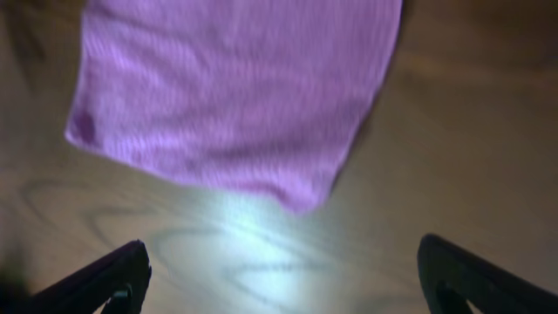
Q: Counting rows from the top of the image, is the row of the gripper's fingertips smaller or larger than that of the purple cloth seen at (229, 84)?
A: larger
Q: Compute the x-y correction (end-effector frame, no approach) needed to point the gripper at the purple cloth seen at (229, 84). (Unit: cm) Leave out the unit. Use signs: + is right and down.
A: (-5, -2)
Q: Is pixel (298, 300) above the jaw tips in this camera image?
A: no
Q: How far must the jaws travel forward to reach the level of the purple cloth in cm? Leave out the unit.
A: 20
